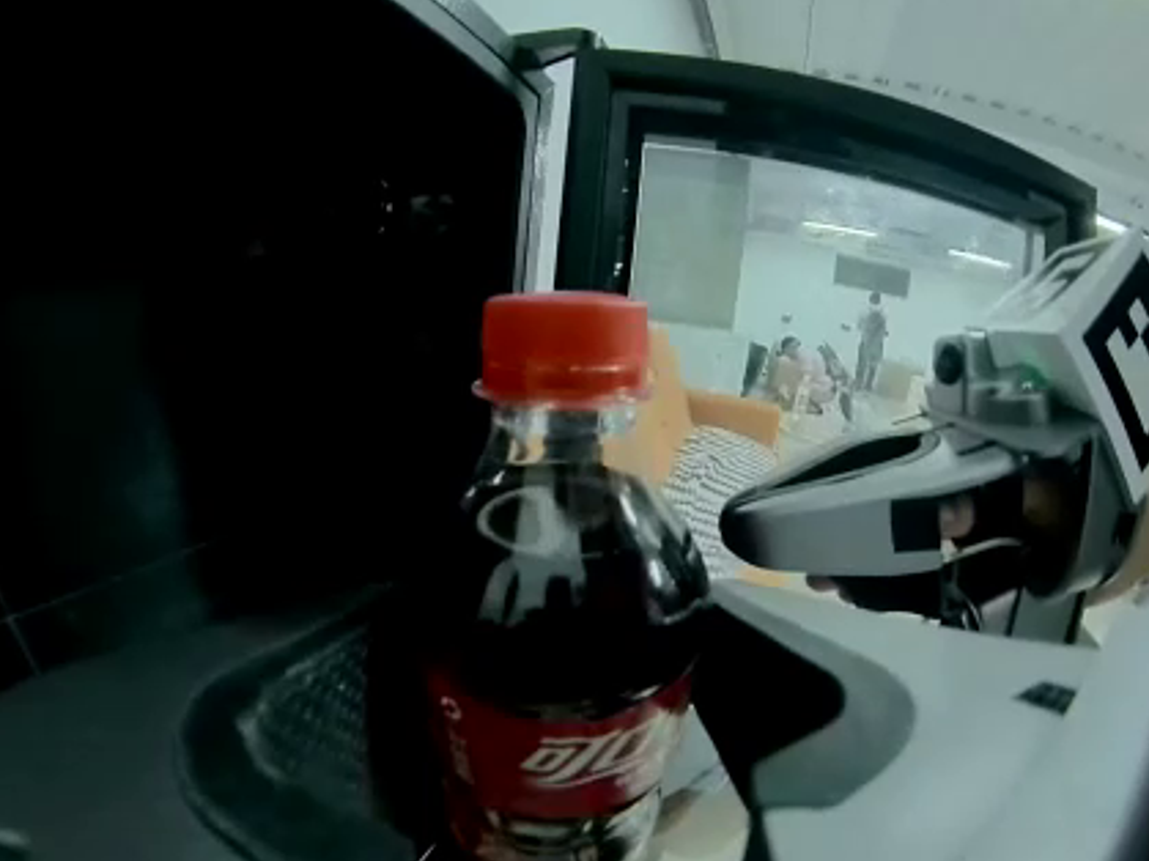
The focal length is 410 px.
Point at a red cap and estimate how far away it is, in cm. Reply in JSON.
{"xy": [552, 346], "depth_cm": 9.0}
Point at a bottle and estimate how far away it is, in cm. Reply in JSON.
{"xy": [566, 640], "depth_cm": 7.8}
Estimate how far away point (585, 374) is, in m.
0.09
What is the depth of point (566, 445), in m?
0.09
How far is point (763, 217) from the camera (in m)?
0.23
